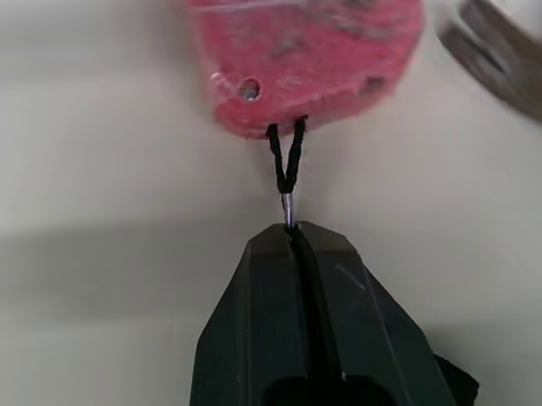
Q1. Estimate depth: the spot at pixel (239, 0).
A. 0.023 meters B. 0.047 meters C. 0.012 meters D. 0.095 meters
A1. D. 0.095 meters

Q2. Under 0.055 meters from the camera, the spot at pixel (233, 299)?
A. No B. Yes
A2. A. No

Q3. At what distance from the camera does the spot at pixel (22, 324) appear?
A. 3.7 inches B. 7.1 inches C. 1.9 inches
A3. A. 3.7 inches

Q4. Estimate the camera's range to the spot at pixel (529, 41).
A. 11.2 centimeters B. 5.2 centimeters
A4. A. 11.2 centimeters

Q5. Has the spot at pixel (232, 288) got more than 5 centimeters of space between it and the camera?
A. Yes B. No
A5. A. Yes

